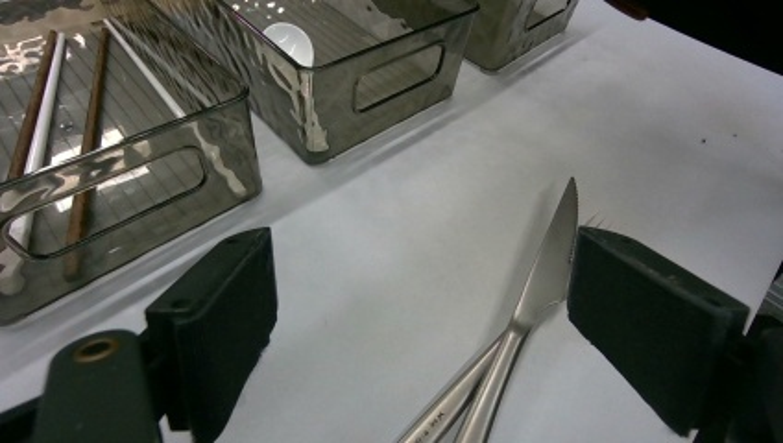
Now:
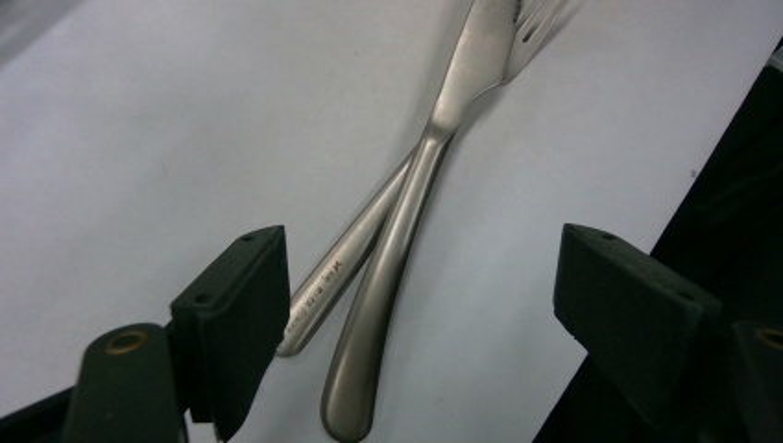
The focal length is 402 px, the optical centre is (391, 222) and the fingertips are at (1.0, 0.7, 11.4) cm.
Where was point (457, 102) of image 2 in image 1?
[531, 308]
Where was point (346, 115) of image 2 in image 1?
[451, 305]
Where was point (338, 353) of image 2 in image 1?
out of view
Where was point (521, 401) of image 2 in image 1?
out of view
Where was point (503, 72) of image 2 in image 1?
[562, 294]
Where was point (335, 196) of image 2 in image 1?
[441, 360]
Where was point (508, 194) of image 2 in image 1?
[567, 383]
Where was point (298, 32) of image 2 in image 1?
[422, 247]
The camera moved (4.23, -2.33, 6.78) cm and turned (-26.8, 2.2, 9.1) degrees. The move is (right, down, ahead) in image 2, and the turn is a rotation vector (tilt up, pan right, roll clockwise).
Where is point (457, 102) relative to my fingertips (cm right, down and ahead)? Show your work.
Match in image 1: (531, 308)
Lens distortion: small
Without the rotation = (531, 308) rotated by (26.8, -2.2, -9.1) degrees = (513, 95)
Shift in x = 513 - 457 = 56 px
Pixels from centre = 513 - 391 = 122 px
Depth = (focal length * move right - pixels from centre * move ahead) / shift = (402 * 4.23 - 122 * 6.78) / 56 = (1700.46 - 827.16) / 56 = 873.3 / 56 = 15.6 cm
Right of the camera = (x - centre x) * depth / focal length = (457 - 391) * 15.6 / 402 = 2.6 cm
Down from the camera = (y - centre y) * depth / focal length = (102 - 222) * 15.6 / 402 = -4.7 cm
From the fingertips = (right, down, depth) - fingertips = (2.6, -4.7, 15.6) - (1.0, 0.7, 11.4) = (1.6, -5.4, 4.2) cm
Is that point where the fingertips would close? no
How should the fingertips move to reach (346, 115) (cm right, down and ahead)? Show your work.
Match in image 1: (451, 305)
Lens distortion: small
Without the rotation = (451, 305) rotated by (26.8, -2.2, -9.1) degrees = (433, 104)
Shift in x = 433 - 346 = 87 px
Pixels from centre = 433 - 391 = 42 px
Depth = (focal length * move right - pixels from centre * move ahead) / shift = (402 * 4.23 - 42 * 6.78) / 87 = (1700.46 - 284.76) / 87 = 1415.7 / 87 = 16.3 cm
Right of the camera = (x - centre x) * depth / focal length = (346 - 391) * 16.3 / 402 = -1.8 cm
Down from the camera = (y - centre y) * depth / focal length = (115 - 222) * 16.3 / 402 = -4.3 cm
From the fingertips = (right, down, depth) - fingertips = (-1.8, -4.3, 16.3) - (1.0, 0.7, 11.4) = (-2.8, -5.0, 4.9) cm
Is that point where the fingertips would close? no
